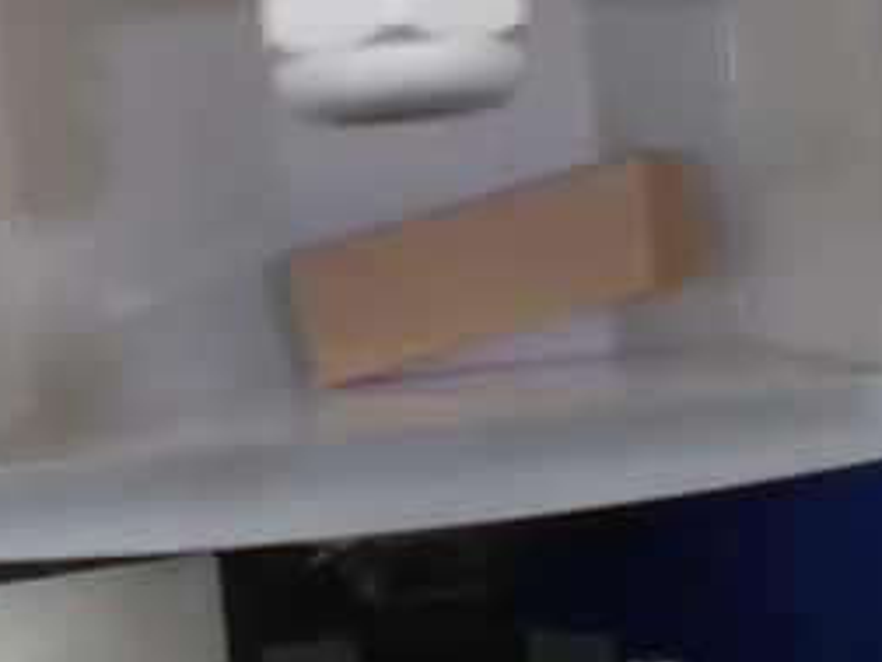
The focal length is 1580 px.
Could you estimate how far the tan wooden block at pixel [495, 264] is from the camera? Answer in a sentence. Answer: From where the picture was taken, the tan wooden block at pixel [495, 264] is about 0.283 m away.
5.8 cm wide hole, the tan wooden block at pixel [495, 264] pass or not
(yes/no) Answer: Yes
